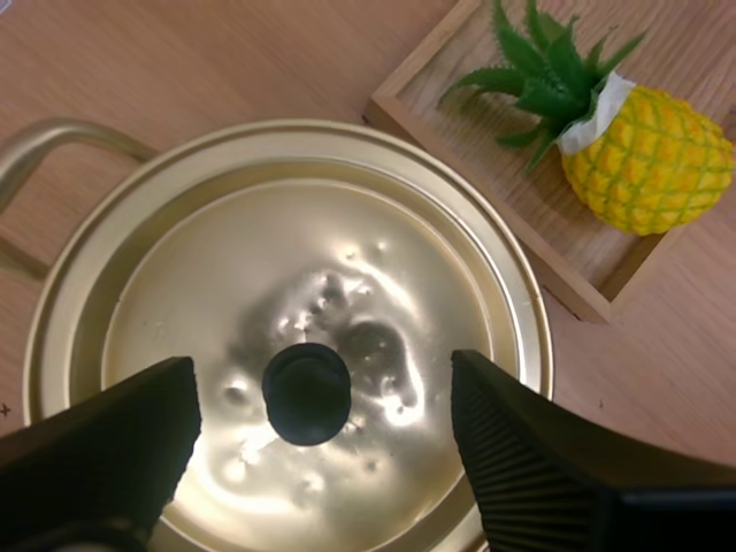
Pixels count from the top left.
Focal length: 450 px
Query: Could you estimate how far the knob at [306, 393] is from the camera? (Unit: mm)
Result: around 119 mm
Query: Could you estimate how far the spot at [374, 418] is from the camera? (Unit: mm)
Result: around 147 mm
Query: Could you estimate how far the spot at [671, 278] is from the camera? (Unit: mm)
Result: around 250 mm
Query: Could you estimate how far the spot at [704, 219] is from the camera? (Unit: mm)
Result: around 252 mm
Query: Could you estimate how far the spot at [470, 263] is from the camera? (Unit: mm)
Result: around 158 mm
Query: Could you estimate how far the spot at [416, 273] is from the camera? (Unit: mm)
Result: around 154 mm
